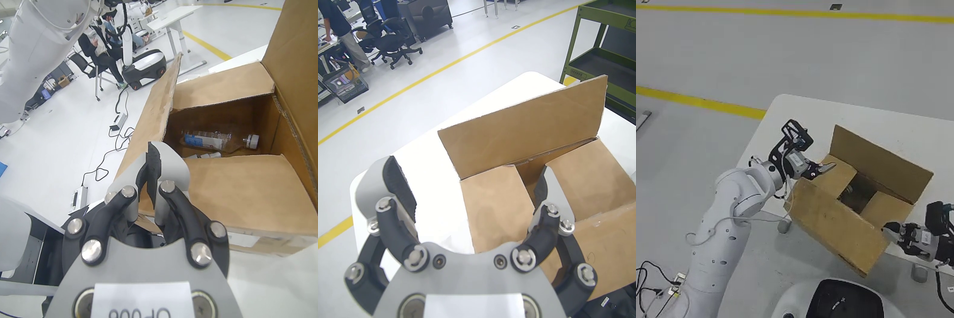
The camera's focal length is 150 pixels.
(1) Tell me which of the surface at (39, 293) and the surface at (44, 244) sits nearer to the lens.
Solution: The surface at (39, 293)
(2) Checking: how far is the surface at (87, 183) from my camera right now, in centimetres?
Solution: 146.0 centimetres
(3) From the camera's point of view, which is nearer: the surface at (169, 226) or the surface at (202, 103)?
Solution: The surface at (169, 226)
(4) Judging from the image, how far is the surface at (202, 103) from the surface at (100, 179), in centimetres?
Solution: 137.5 centimetres
